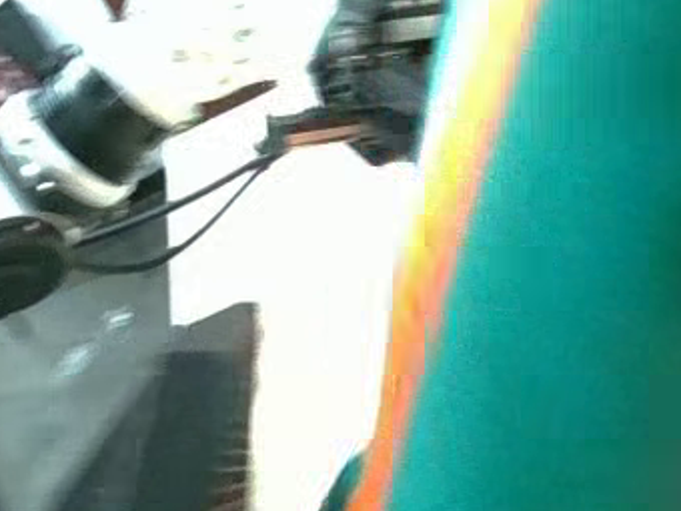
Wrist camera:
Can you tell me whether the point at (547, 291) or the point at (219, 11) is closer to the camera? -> The point at (547, 291)
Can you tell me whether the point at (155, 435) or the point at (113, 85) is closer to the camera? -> The point at (155, 435)
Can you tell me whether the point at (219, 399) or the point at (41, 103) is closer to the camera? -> The point at (219, 399)
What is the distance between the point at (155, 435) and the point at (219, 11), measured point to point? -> 27.7 cm
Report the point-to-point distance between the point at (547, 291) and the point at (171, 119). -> 31.2 cm
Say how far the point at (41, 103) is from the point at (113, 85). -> 3.6 cm
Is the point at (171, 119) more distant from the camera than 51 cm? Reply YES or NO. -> NO
